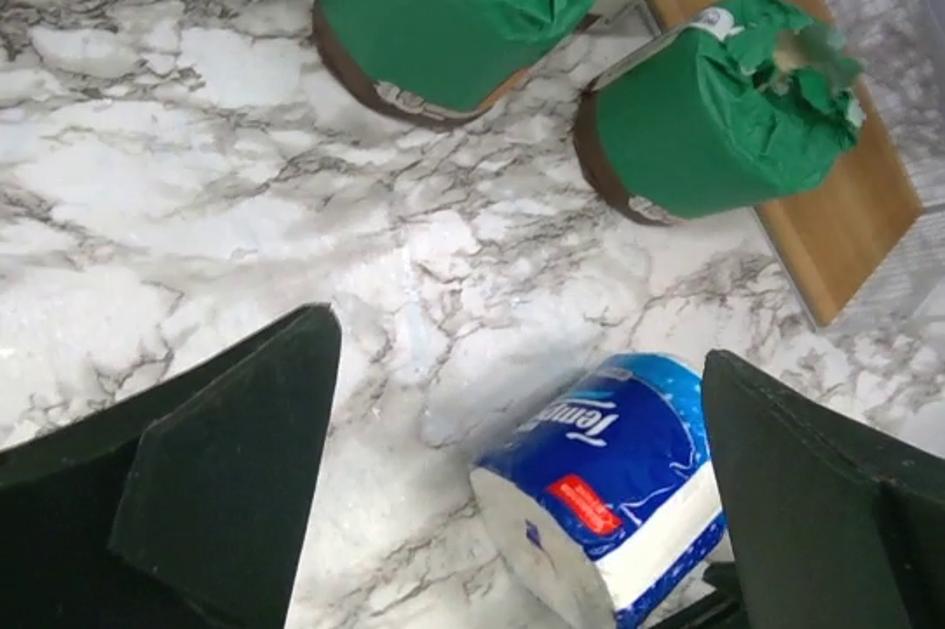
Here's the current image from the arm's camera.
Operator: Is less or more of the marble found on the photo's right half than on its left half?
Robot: less
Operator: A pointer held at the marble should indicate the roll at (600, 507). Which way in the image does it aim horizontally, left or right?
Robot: right
